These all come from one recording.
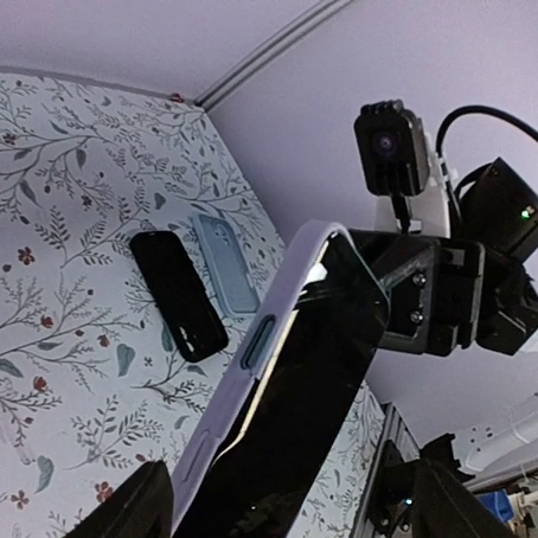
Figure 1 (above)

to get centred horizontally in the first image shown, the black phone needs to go right.
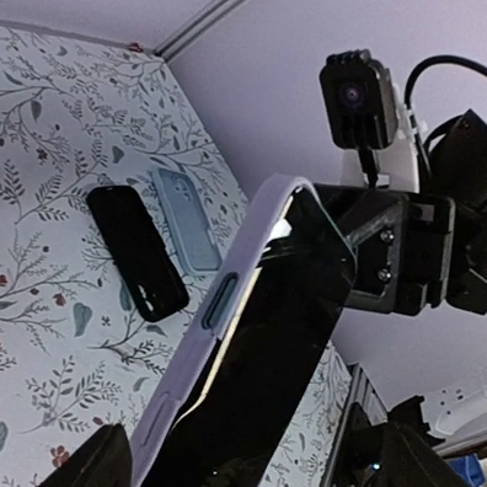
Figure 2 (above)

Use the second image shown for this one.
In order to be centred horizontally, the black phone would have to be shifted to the right.
